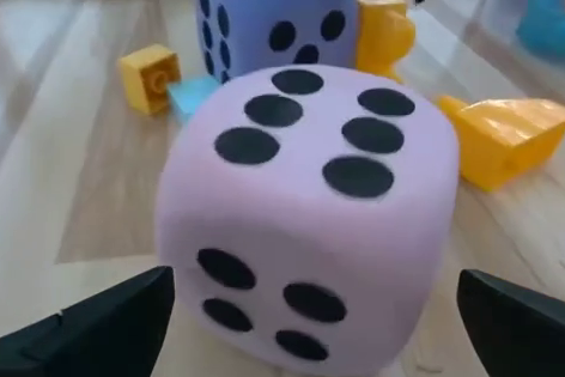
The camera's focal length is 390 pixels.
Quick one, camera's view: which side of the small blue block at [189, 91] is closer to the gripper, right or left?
right
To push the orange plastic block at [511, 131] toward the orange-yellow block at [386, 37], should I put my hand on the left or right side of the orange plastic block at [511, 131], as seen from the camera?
right
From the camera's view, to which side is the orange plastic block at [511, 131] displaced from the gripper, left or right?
right
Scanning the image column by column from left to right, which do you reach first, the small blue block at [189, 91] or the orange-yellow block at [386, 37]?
the small blue block
